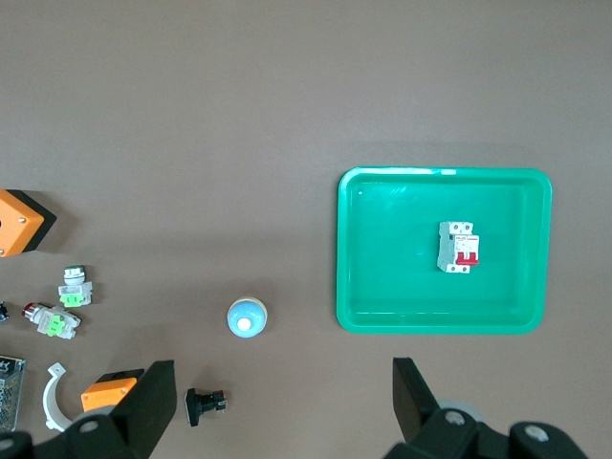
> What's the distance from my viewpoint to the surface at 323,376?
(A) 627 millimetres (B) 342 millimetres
A
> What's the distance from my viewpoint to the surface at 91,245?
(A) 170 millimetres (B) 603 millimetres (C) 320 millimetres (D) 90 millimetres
B
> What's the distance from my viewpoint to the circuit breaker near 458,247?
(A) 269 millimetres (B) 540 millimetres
B
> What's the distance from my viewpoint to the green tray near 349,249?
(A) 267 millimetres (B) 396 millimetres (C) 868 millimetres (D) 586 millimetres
D
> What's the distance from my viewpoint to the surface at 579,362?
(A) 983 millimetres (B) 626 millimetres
B
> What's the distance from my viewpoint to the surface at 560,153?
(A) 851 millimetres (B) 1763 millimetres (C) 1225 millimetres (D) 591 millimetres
D
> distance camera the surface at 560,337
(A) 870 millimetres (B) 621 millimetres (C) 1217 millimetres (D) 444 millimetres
B
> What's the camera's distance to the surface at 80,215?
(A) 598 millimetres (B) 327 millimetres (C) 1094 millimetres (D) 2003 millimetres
A
